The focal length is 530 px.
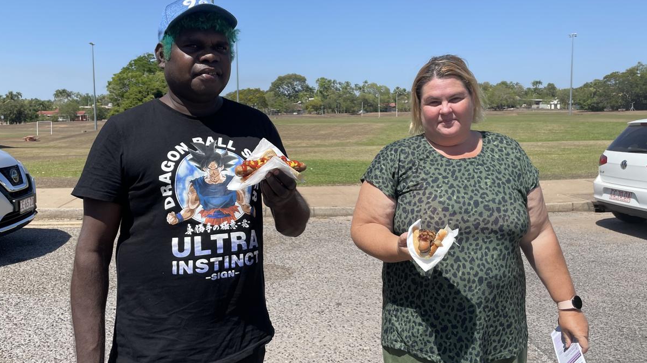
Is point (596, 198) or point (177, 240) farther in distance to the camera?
point (596, 198)

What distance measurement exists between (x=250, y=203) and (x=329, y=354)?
221cm

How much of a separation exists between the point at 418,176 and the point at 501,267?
47cm

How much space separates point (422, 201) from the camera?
6.57ft

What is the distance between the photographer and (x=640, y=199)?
714 centimetres

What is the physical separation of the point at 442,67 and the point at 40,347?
3477 mm

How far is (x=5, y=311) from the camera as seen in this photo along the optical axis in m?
4.51

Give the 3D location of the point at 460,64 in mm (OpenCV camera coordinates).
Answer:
(552, -475, 2121)

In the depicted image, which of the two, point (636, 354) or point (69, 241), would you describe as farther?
point (69, 241)

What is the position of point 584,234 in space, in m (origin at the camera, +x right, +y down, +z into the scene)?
(3.70, 0.76, 7.42)

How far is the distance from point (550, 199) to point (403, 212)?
27.8 feet

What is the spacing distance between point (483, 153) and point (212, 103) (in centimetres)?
107

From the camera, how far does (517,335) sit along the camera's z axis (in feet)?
6.84

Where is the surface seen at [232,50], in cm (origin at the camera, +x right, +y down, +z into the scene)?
(-33, -47, 190)

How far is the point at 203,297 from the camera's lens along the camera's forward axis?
175 centimetres

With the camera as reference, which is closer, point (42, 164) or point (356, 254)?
point (356, 254)

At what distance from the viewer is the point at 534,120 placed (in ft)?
170

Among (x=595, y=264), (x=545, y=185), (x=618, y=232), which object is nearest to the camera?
(x=595, y=264)

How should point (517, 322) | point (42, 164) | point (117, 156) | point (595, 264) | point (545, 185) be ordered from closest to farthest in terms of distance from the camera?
1. point (117, 156)
2. point (517, 322)
3. point (595, 264)
4. point (545, 185)
5. point (42, 164)

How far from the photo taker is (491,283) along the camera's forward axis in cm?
199

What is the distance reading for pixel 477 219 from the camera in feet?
6.46

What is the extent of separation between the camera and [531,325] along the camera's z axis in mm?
4196

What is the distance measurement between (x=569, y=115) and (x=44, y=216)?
72.2m
